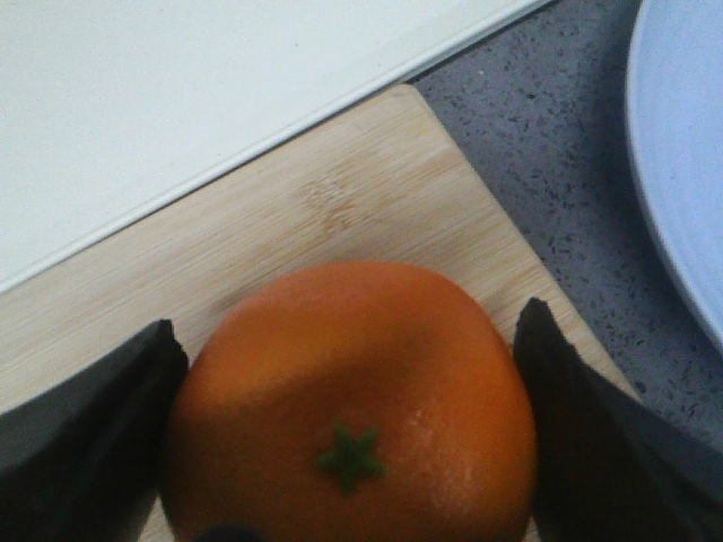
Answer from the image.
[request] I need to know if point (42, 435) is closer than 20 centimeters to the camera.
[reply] Yes
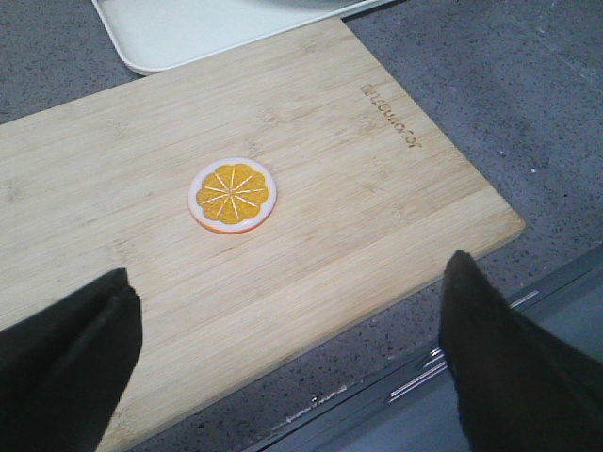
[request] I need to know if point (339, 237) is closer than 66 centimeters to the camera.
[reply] Yes
